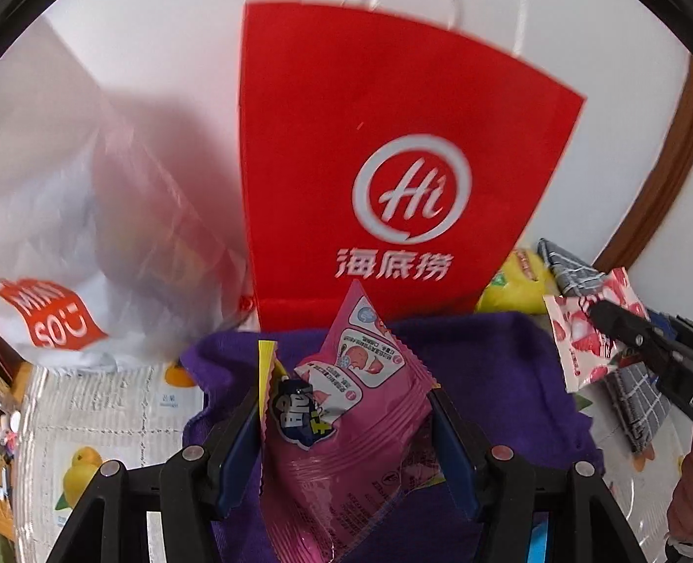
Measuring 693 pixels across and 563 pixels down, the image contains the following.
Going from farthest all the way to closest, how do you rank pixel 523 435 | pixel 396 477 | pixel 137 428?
pixel 523 435
pixel 137 428
pixel 396 477

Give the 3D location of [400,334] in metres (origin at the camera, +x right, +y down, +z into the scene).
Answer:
(0.048, 0.047, 0.265)

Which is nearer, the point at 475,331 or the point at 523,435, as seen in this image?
the point at 523,435

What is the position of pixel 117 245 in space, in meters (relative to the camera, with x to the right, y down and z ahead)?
(-0.134, -0.026, 0.140)

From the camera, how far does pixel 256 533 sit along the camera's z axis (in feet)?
0.460

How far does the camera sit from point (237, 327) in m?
0.279

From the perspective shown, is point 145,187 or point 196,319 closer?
point 145,187

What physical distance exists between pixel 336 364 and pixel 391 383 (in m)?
0.021

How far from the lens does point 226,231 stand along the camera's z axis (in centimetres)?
29.1

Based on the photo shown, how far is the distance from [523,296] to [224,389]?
335 millimetres

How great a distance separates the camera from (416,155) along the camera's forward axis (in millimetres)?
177

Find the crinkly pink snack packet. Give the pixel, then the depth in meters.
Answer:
(346,431), 0.088 meters

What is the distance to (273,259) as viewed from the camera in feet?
0.713

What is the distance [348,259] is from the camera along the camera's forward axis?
0.229m

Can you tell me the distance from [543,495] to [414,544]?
0.164 m

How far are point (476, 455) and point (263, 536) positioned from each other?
0.549 feet

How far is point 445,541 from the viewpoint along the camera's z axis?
152 mm

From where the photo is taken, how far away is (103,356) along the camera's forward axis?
188 millimetres
